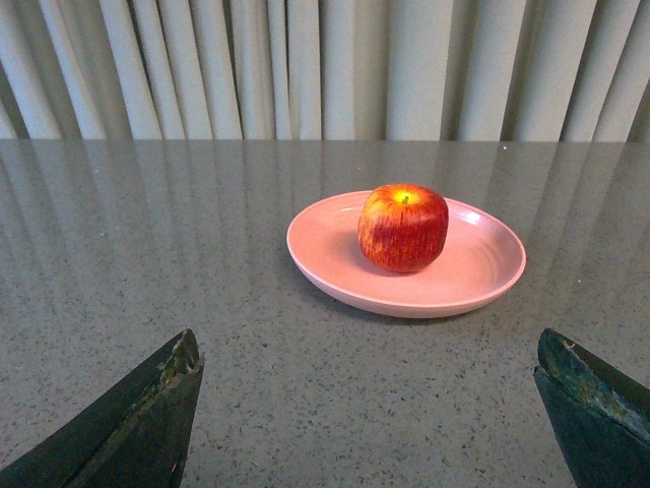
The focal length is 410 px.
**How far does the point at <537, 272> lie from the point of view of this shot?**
around 34.8 centimeters

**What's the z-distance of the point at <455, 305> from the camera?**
around 26.4 centimeters

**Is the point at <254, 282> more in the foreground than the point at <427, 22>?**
yes

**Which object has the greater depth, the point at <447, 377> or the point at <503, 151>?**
the point at <503, 151>

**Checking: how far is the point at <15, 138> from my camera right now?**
around 73.2 centimeters

